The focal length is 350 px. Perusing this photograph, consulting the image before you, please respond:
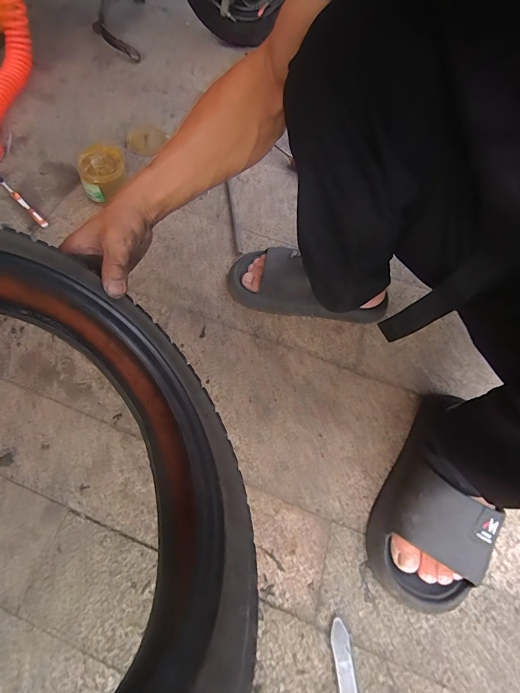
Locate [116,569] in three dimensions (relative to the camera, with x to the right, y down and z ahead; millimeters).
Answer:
(-165, 244, 418)

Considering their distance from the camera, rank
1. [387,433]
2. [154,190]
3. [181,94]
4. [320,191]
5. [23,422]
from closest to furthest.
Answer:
[320,191] → [154,190] → [23,422] → [387,433] → [181,94]

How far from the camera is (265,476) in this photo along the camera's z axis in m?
0.486

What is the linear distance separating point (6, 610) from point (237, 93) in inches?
23.27

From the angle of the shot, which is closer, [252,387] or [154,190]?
[154,190]

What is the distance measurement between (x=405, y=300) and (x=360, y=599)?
0.431m

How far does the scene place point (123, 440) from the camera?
1.527 ft

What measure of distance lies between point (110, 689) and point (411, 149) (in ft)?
1.824

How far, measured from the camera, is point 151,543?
0.433 meters

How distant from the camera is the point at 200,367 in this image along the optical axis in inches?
20.52

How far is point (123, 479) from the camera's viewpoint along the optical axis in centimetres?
44.9

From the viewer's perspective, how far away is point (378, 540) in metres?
0.473

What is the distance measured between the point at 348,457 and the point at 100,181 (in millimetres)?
587

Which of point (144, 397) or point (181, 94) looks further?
point (181, 94)

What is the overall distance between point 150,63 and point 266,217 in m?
0.612

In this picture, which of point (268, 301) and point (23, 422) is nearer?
point (23, 422)

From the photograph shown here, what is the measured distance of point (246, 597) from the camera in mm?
240

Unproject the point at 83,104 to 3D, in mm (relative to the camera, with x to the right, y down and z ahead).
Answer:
(-421, -578, 693)

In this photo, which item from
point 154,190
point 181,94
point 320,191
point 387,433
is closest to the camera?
point 320,191

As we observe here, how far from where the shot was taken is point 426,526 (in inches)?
17.80

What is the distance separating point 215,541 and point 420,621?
1.103 ft

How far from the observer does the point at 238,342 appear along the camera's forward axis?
21.53 inches

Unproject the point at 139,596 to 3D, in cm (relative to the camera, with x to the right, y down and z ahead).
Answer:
(-13.6, 26.5, 41.4)
